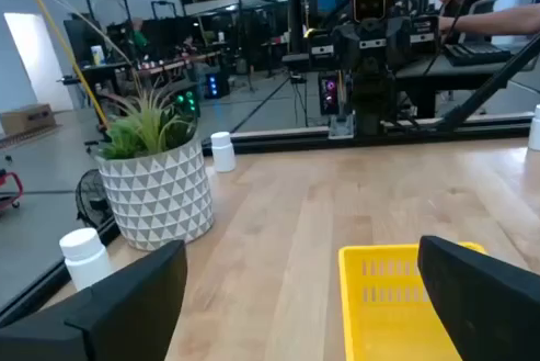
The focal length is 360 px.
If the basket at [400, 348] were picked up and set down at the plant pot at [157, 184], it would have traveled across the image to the left.
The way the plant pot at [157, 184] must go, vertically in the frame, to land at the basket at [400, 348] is down.
